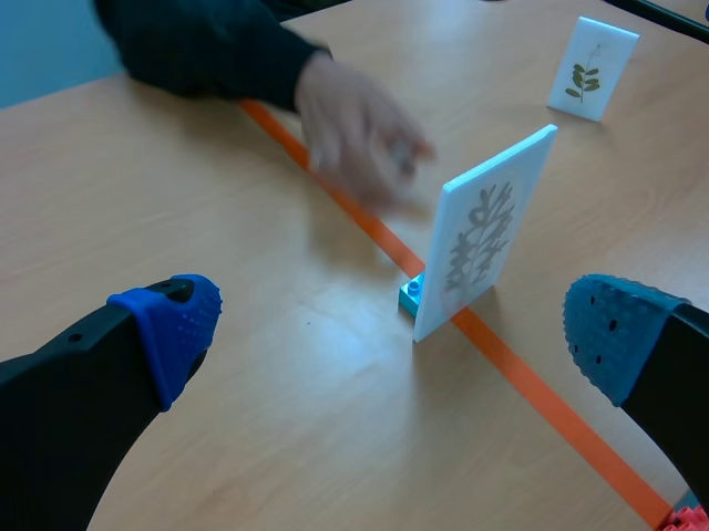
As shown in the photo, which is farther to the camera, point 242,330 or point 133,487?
point 242,330

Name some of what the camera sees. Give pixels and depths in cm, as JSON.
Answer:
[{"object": "card", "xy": [487, 232], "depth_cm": 27.9}]

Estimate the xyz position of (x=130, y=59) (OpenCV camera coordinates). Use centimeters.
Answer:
(-25.4, -24.0, 48.0)

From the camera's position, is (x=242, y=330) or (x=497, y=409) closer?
(x=497, y=409)

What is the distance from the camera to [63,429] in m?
0.068

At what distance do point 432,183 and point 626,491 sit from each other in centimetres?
28.9

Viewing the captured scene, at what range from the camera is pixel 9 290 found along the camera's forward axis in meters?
0.348

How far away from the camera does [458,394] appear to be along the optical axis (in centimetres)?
30.4

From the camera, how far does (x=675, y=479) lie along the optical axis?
0.273 metres

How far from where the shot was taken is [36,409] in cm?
6.3

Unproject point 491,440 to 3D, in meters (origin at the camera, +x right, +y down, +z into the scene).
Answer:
(0.088, 0.110, 0.286)

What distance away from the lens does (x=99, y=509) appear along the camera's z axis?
0.855 ft

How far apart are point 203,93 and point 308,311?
0.321 m

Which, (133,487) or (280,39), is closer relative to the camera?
(133,487)

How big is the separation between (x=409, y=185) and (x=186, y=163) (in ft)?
0.732

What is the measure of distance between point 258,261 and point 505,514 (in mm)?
256

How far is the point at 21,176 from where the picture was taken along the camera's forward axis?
421 millimetres

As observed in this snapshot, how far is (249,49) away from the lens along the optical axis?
0.398 metres
